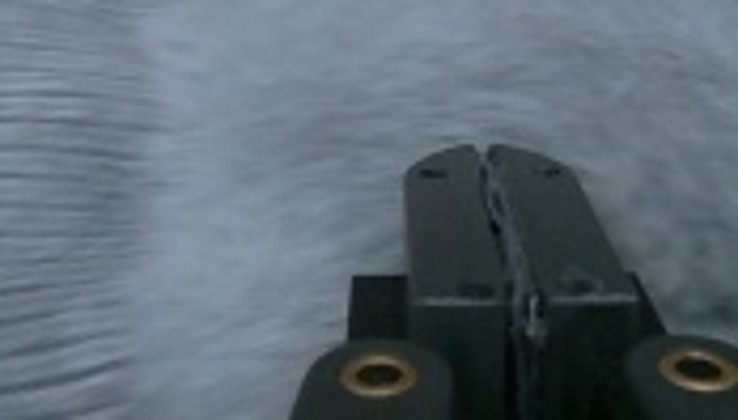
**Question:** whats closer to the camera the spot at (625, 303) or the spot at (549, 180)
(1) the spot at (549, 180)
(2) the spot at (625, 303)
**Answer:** 2

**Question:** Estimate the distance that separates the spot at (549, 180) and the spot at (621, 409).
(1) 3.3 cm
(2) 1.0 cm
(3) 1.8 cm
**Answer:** 1

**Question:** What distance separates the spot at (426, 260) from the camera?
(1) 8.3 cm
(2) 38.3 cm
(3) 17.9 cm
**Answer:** 1

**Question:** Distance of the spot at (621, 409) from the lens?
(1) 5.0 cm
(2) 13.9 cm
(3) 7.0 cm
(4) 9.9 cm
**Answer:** 3

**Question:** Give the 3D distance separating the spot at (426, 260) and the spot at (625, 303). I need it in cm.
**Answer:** 1.8 cm

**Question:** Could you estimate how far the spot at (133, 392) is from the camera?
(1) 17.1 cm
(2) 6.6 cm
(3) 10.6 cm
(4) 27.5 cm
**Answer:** 3

